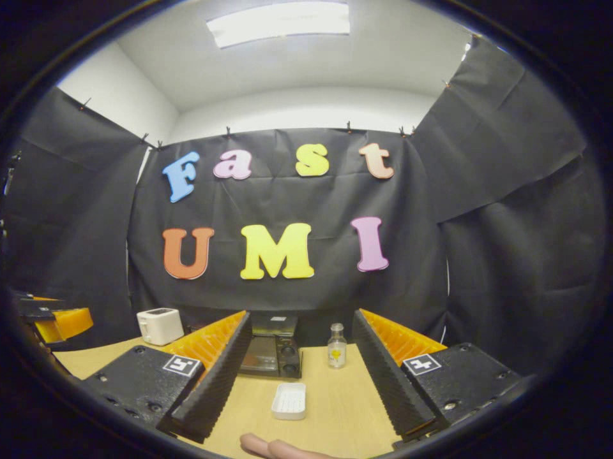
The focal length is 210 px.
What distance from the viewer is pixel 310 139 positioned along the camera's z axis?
115.9 centimetres

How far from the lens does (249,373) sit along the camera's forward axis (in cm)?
48.6

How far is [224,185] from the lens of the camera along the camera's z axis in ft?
3.456

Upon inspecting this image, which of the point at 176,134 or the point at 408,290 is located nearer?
the point at 408,290

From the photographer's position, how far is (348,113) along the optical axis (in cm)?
156.6

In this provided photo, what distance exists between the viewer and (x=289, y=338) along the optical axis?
483 millimetres

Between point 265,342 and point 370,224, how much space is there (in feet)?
2.519

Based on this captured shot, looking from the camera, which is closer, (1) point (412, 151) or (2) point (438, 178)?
(2) point (438, 178)

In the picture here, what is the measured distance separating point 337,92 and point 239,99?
1057mm

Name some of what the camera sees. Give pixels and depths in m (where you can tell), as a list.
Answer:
- ridged white tray (290, 402)
- oven (272, 354): 0.485 m

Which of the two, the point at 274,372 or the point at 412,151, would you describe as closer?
the point at 274,372

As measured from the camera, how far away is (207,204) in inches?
39.91

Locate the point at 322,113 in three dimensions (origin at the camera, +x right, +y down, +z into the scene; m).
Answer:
(0.149, -1.177, 1.566)

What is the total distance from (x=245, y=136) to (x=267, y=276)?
971mm

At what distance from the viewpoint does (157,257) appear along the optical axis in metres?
0.876

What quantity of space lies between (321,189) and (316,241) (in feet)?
1.043

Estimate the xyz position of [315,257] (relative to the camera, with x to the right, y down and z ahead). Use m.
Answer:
(0.044, 0.149, 0.961)

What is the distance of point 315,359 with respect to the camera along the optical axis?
636mm
